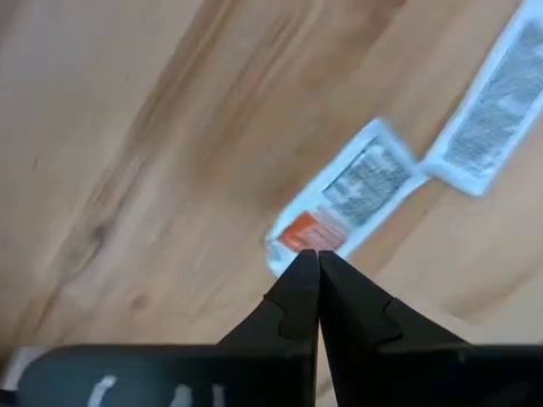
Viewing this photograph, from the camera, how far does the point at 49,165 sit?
10.4 centimetres

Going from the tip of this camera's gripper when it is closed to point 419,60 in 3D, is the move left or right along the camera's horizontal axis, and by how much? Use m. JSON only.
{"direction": "right", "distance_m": 0.031}

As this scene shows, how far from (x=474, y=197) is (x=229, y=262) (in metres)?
0.10

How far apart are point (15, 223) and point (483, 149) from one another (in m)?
0.16

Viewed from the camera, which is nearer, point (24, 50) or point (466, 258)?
point (24, 50)

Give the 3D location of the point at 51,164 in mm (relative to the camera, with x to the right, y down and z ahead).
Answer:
(-61, -11, 104)

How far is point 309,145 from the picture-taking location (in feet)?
0.38

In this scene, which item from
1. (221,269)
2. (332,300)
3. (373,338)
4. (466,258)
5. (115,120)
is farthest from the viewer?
(466,258)

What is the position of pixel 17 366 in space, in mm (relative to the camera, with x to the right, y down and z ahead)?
(-89, 57, 131)

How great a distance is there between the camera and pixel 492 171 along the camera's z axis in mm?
136

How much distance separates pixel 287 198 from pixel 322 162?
0.055 feet

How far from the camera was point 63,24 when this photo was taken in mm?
89

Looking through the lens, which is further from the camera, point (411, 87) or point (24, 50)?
point (411, 87)

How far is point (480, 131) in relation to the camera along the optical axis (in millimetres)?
127

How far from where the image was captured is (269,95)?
107 millimetres

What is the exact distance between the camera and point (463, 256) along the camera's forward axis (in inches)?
6.13

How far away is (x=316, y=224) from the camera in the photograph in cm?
13.2

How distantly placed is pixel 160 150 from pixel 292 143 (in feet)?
0.13

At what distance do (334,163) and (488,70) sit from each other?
5.8 centimetres

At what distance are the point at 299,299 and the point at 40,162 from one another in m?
0.08

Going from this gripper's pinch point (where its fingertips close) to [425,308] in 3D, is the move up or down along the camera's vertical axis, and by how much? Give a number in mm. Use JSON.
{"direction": "down", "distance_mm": 29}

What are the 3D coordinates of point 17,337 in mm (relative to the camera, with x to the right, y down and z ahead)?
(-88, 47, 129)

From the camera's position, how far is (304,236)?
13.3 cm

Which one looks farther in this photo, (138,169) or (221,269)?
(221,269)

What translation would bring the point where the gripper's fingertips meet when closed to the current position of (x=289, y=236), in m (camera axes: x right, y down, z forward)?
(-0.008, -0.008, 0.023)

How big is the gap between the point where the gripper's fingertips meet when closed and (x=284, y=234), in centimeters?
2.6

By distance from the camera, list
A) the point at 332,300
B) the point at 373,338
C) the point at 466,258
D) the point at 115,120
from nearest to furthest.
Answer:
the point at 373,338 → the point at 332,300 → the point at 115,120 → the point at 466,258
